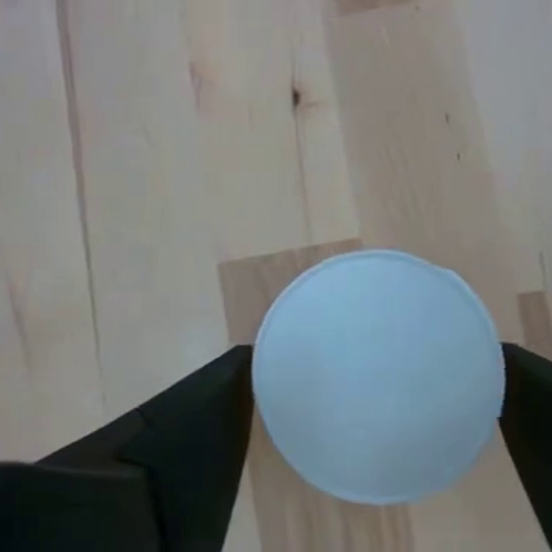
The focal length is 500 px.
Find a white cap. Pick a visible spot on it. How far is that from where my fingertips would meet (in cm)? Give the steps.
Where the fingertips would meet: pixel (373, 367), depth: about 11.0 cm
White cap: pixel (381, 377), depth: about 8.7 cm
Forward = object depth - fingertip depth = 8.7 - 11.0 = -2.3 cm
Right of the fingertips: about -0.1 cm
Down from the fingertips: about -0.2 cm
Distance = sqrt(forward^2 + right^2 + down^2) = sqrt((-2.3)^2 + (-0.1)^2 + (-0.2)^2) = 2.3 cm
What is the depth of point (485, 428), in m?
0.09
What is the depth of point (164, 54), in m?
0.17
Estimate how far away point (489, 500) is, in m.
0.15
